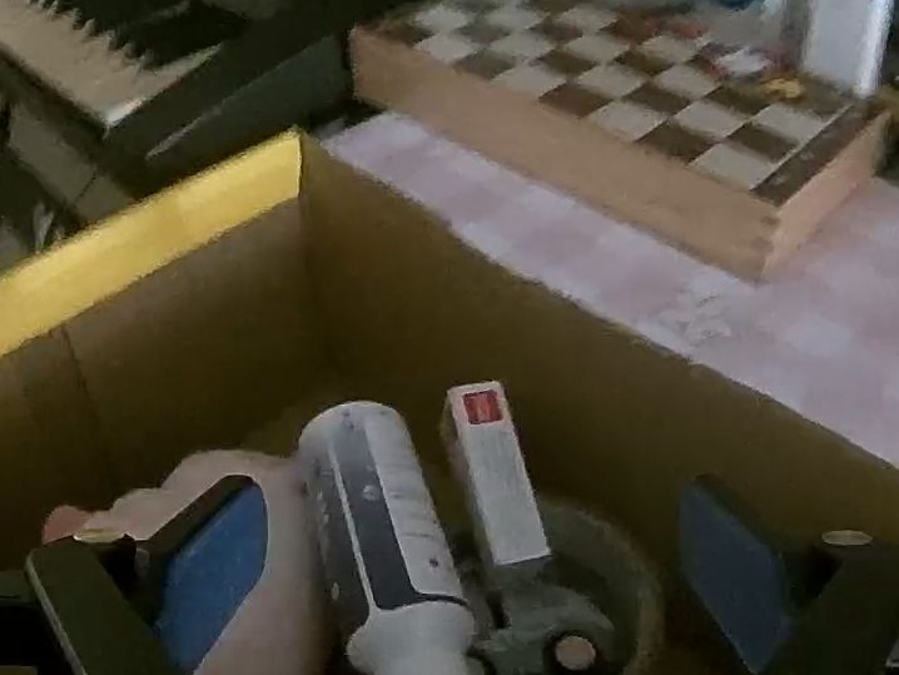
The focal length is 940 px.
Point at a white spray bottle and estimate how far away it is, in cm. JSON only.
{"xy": [378, 540], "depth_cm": 22.3}
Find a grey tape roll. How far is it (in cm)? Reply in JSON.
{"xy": [639, 600], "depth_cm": 24.3}
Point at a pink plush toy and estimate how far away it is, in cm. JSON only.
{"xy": [266, 640], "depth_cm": 21.5}
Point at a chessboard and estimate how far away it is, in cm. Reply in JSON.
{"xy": [629, 102], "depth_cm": 46.5}
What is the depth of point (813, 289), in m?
0.418
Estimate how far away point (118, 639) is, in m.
0.071
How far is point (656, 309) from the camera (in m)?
0.407
